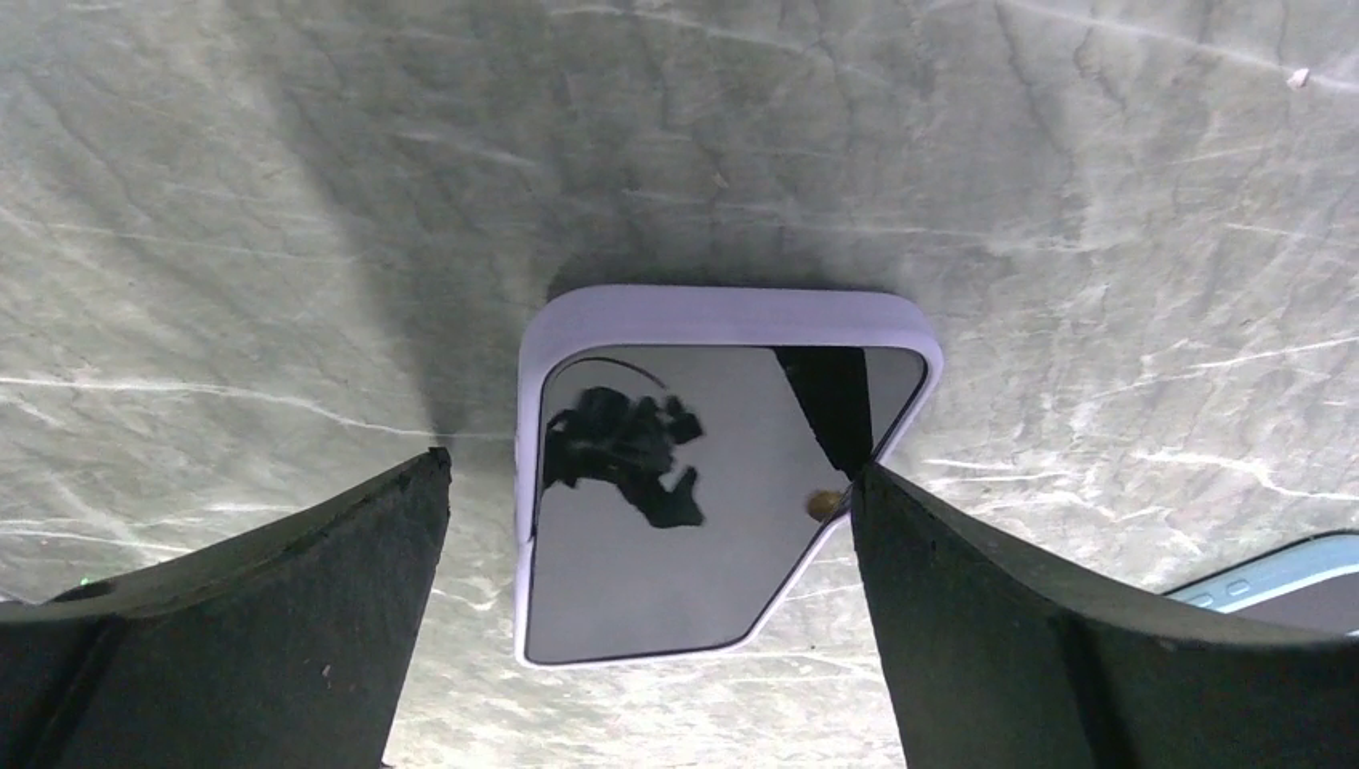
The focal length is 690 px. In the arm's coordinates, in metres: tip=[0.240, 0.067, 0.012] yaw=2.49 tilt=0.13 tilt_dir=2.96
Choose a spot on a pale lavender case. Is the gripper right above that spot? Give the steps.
Pale lavender case: at (606, 316)
Going straight down, the gripper lands at: (649, 469)
Error right in the image ≈ -0.006 m
Error up in the image ≈ 0.048 m
Image right, in the arm's axes = (cos(yaw), sin(yaw)) = (cos(2.49), sin(2.49)) = (-0.795, 0.606)
Image up, in the arm's axes = (-sin(yaw), cos(yaw)) = (-0.606, -0.795)
Move = error right · image right + error up · image up = -0.006 · (-0.795, 0.606) + 0.048 · (-0.606, -0.795) = (-0.024, -0.042) m
New position = tip + move = (0.240, 0.067) + (-0.024, -0.042) = (0.216, 0.025) m
Distance to move = √((-0.024)² + (-0.042)²) = 0.048 m
Lined up (within 0.02 m)? 0.048 ≥ 0.02, so no
